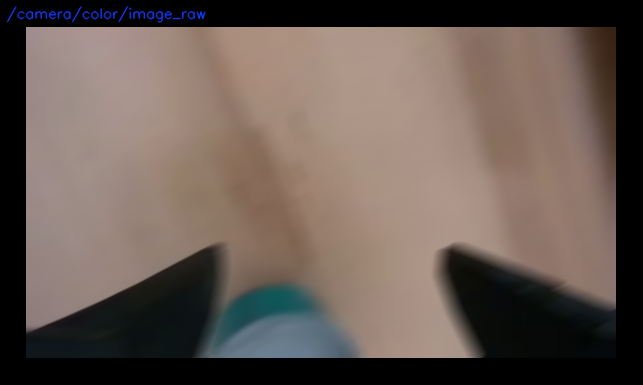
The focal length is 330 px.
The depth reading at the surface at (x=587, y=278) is 8.2 inches.
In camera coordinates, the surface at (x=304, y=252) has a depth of 6.1 inches.
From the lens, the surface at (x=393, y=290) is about 6.7 inches away.
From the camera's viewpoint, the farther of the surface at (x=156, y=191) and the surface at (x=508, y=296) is the surface at (x=156, y=191).
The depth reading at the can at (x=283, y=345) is 5.0 inches.
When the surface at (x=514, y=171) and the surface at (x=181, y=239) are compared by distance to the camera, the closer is the surface at (x=181, y=239).
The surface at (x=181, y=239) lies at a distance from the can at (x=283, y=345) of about 2.4 inches.
